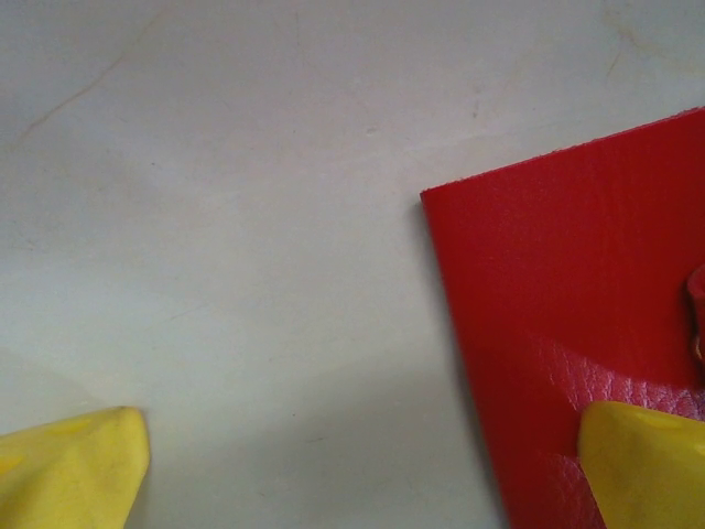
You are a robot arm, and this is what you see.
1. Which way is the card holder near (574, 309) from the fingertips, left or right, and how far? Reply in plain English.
Relative to the jaws, the side-to-side position of the card holder near (574, 309) is 4.7 centimeters to the right.
